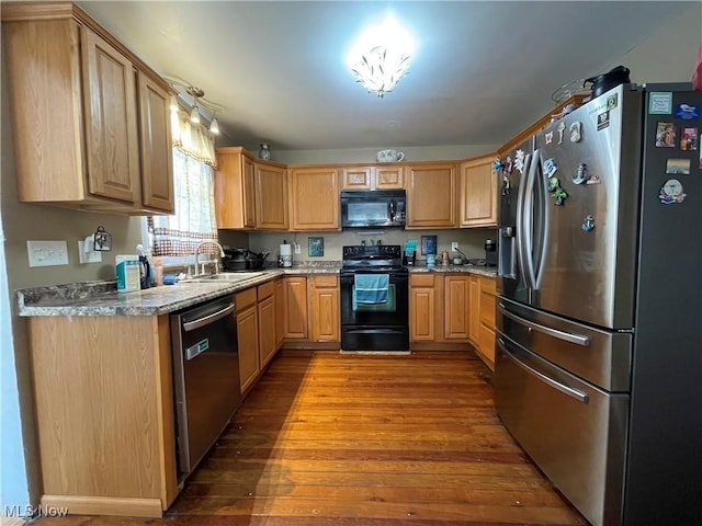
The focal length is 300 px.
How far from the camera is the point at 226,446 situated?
178 centimetres

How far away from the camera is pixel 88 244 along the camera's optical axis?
162 cm

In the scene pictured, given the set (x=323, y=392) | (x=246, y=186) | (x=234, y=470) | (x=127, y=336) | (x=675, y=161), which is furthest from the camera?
(x=246, y=186)

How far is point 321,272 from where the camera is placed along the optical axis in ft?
11.1

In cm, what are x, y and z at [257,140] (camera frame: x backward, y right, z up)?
(-358, -112, 145)

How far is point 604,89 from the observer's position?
4.08 ft

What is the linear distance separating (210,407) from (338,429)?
80 centimetres

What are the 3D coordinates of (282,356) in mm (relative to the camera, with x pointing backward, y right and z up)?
(-3258, -742, -1016)

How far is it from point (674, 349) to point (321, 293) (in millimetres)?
2743

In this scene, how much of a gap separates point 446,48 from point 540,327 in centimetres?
176

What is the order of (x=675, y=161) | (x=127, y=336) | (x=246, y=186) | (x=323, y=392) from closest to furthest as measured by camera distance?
1. (x=675, y=161)
2. (x=127, y=336)
3. (x=323, y=392)
4. (x=246, y=186)

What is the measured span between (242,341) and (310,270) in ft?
4.61

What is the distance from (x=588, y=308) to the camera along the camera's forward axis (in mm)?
1212

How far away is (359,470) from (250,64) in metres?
2.59

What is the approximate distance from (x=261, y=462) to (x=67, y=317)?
118 centimetres

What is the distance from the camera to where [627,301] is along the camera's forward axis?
1.11 meters

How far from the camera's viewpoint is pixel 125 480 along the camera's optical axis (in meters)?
1.31

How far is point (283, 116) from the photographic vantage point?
9.56ft

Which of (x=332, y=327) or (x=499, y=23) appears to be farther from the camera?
(x=332, y=327)

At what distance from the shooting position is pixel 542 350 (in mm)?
1467

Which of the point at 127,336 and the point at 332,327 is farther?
the point at 332,327

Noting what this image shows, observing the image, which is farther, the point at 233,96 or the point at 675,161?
the point at 233,96

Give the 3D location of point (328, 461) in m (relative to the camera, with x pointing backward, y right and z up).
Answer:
(-1.64, -0.12, -1.08)
